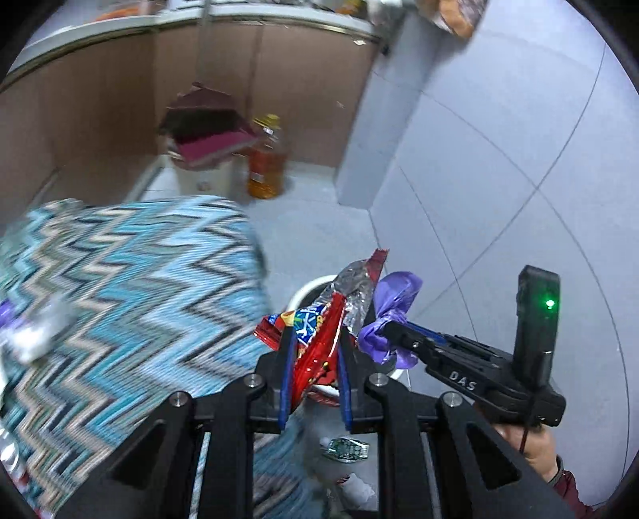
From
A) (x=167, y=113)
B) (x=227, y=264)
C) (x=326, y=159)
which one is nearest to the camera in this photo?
(x=227, y=264)

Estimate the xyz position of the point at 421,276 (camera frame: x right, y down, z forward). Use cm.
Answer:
(30.9, 2.3, 67.8)

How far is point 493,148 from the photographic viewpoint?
0.39 m

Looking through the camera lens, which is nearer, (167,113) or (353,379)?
(353,379)

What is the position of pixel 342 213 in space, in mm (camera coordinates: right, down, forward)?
(113, -244, 1055)

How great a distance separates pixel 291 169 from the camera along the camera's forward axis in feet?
3.65

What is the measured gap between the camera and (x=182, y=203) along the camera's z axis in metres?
0.25

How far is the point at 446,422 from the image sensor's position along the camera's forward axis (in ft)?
0.18

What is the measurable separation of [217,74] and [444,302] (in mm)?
1125

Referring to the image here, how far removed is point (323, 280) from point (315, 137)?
2.591 feet

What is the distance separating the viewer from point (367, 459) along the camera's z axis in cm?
49.2

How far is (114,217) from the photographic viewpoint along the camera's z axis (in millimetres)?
213

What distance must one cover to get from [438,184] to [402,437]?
70.3 cm

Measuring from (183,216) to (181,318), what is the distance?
0.12 metres

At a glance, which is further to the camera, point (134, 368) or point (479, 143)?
point (479, 143)

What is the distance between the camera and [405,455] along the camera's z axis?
4.5 cm

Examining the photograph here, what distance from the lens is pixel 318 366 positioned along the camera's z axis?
102 mm

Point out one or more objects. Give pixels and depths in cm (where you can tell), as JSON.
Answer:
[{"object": "crumpled purple tissue-pack wrapper", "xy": [393, 304]}, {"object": "oil bottle", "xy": [266, 160], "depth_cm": 86.1}, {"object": "blue zigzag cloth", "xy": [140, 300], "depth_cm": 17.5}, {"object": "red snack wrapper", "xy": [320, 331]}]
